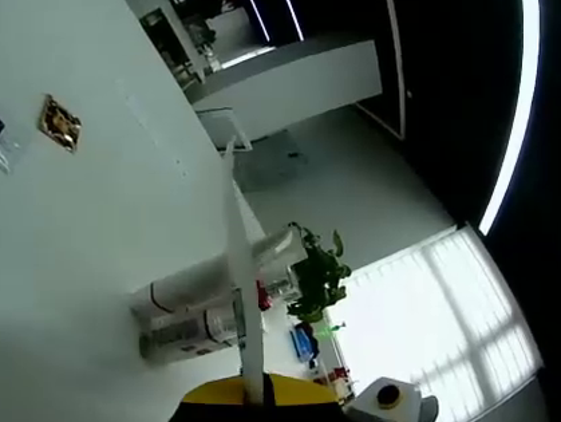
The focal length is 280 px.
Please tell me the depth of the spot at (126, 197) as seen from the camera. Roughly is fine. approx. 1ft
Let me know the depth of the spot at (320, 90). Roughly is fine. approx. 10ft
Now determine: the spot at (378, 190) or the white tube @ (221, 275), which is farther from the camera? the spot at (378, 190)
